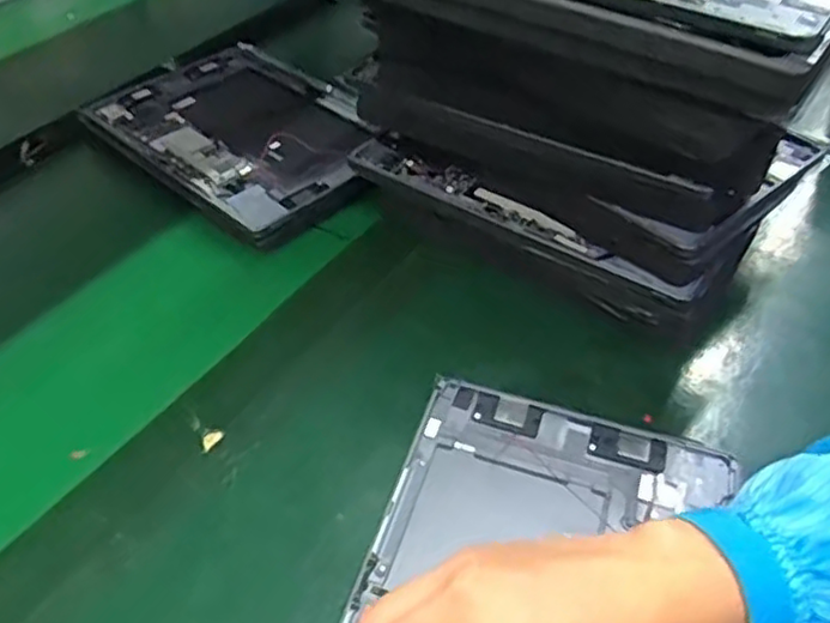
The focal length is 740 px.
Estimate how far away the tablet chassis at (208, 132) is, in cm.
63.7
